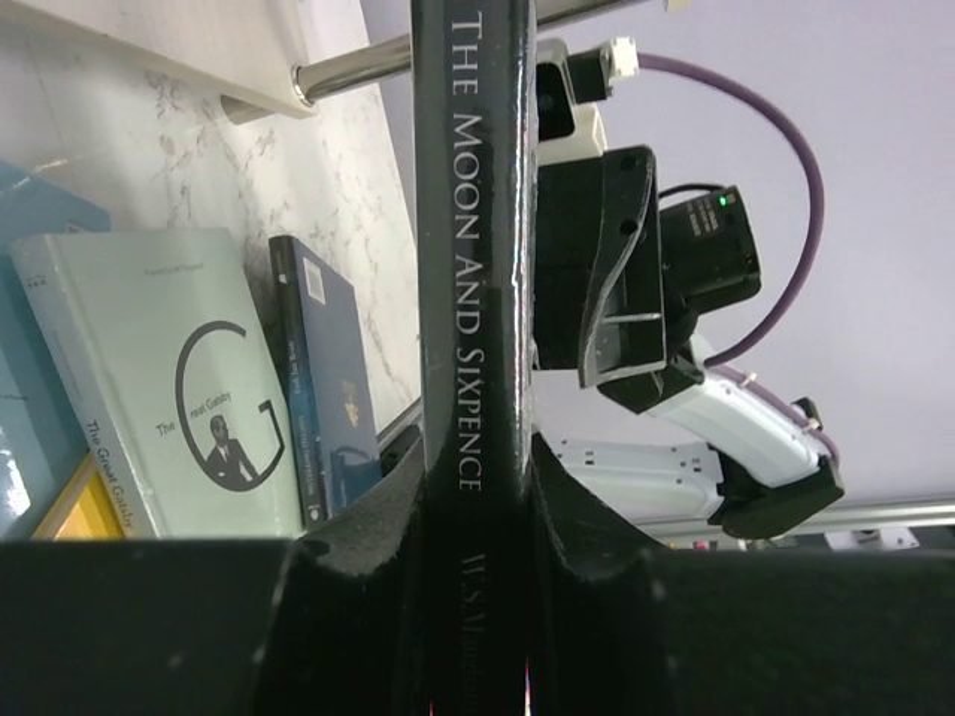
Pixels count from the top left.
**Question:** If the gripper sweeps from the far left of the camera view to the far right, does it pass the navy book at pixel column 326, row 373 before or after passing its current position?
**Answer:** before

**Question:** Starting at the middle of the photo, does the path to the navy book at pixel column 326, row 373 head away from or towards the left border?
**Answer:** towards

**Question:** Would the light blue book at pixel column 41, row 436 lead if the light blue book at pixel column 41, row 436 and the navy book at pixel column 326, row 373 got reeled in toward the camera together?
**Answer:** yes

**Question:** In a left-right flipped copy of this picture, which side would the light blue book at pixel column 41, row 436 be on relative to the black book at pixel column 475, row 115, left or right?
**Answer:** right

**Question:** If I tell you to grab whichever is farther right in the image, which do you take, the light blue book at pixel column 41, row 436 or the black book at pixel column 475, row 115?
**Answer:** the black book

